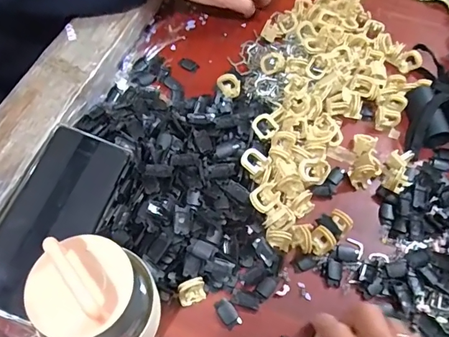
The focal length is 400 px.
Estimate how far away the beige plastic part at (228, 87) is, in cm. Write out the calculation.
Edges: (228, 73), (228, 98)
Actual size ≈ 2.7 cm
Size in the image = 98 − 73 = 25 px
Depth = focal length × actual size ÷ size in the image = 400 × 2.7 ÷ 25 = 43.2 cm
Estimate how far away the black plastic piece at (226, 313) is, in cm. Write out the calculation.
Edges: (219, 300), (234, 325)
Actual size ≈ 2.4 cm
Size in the image = √((234 − 219)² + (325 − 300)²) = 29 px
Depth = focal length × actual size ÷ size in the image = 400 × 2.4 ÷ 29 = 33.1 cm
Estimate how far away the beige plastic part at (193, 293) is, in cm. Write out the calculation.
Edges: (177, 294), (204, 285)
Actual size ≈ 2.3 cm
Size in the image = √((204 − 177)² + (294 − 285)²) = 28 px
Depth = focal length × actual size ÷ size in the image = 400 × 2.3 ÷ 28 = 32.9 cm
